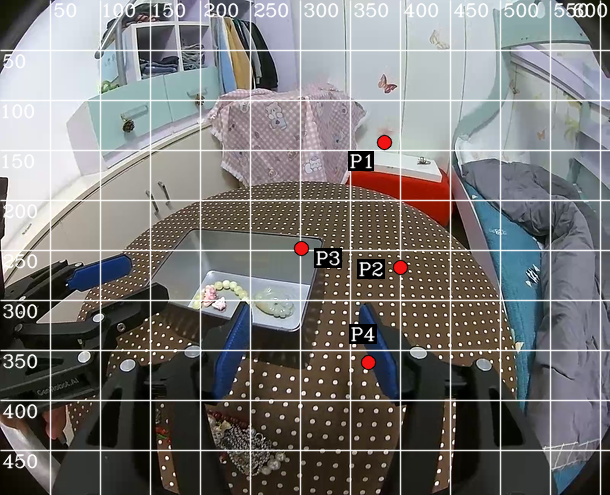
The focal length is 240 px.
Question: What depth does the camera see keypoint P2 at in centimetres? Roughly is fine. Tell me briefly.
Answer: It's 26 cm away.

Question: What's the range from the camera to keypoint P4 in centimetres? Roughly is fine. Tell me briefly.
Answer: That's 18 cm.

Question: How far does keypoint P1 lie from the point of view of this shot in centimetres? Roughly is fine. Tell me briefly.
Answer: The depth is 144 cm.

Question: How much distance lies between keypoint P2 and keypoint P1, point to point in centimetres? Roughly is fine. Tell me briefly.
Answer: roughly 146 cm

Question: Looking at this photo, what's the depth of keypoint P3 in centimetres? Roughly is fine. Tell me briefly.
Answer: Approximately 21 cm.

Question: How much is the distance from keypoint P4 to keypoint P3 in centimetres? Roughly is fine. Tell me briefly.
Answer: That's roughly 12 cm.

